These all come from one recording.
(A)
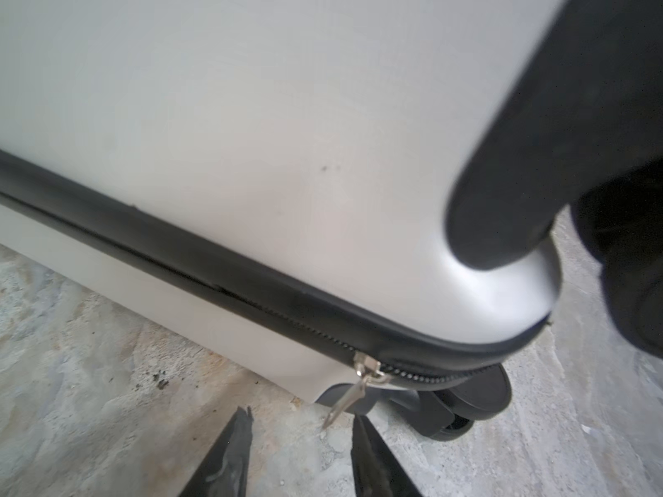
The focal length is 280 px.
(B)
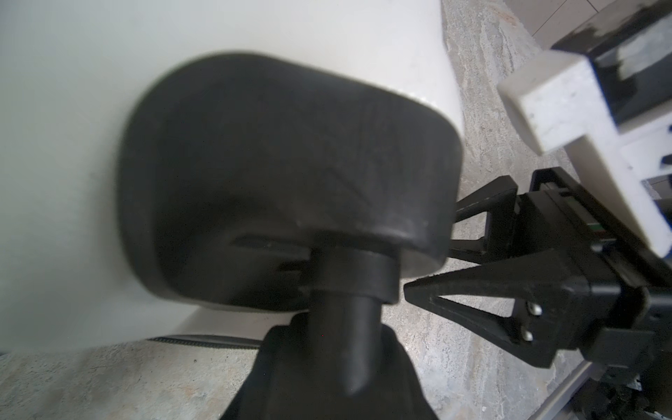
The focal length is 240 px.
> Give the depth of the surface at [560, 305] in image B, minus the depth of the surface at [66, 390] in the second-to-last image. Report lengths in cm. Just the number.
-2.3
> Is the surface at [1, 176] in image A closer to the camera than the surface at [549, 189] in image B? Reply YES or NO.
YES.
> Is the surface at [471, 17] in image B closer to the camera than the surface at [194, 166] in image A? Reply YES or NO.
NO.
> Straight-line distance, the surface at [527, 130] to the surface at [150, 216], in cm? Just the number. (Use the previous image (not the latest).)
8.7
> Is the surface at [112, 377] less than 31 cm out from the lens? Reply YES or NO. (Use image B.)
YES.
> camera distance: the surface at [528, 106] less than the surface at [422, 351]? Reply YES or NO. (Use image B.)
YES.
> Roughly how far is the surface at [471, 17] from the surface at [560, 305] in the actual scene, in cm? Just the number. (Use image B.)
51.9
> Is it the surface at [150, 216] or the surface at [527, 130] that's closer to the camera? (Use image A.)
surface at [527, 130]
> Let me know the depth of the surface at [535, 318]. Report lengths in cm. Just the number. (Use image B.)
12.7
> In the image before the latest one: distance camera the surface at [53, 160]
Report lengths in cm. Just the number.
7.6
